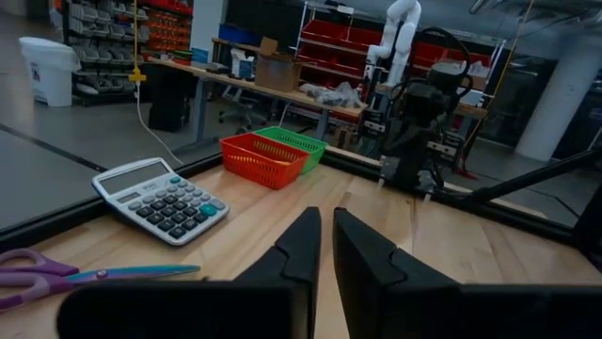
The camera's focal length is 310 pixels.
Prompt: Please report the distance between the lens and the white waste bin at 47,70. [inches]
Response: 119.3

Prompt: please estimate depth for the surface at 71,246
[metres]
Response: 0.323

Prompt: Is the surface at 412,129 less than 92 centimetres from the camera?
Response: Yes.

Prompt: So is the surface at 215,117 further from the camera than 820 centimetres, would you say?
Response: No.

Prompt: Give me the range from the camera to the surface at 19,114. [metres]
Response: 2.786

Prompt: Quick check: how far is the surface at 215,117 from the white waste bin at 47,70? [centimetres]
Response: 175.1

